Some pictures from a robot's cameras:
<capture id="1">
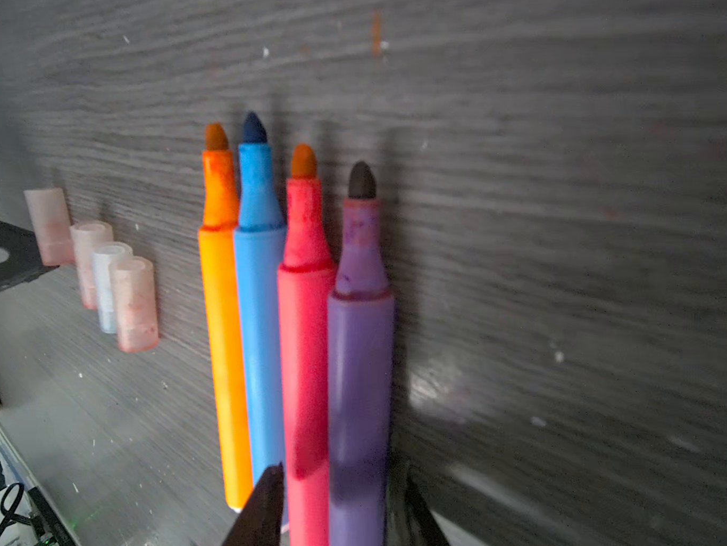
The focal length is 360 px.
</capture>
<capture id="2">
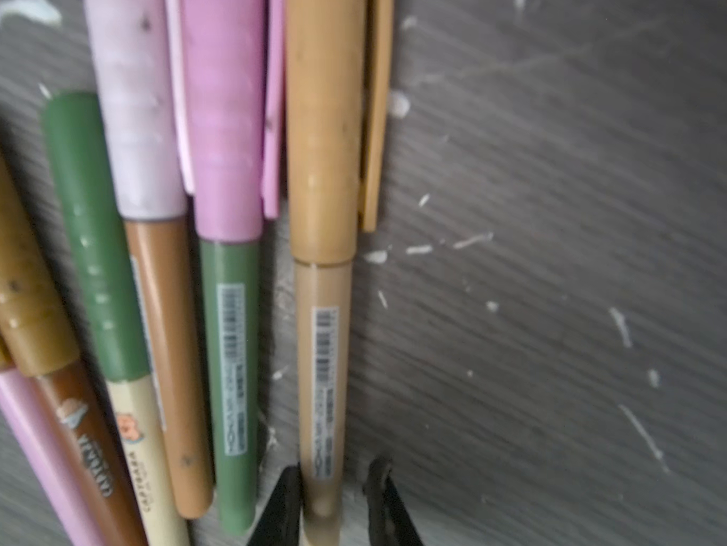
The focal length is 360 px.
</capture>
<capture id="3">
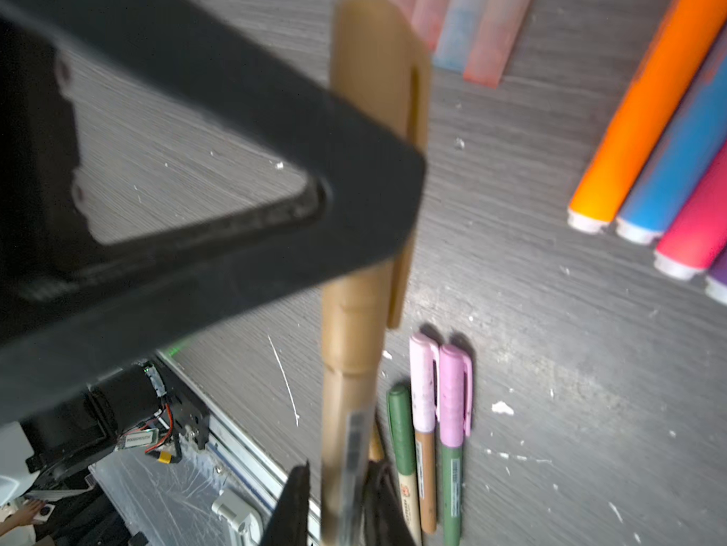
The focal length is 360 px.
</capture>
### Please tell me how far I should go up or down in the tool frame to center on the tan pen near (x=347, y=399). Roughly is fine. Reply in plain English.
You need 3 cm up.

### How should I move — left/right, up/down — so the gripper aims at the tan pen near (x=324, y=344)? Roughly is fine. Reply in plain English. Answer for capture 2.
Roughly 0 cm to the left and 4 cm up.

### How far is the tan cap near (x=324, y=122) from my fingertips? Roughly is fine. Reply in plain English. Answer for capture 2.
Looks like 8 cm.

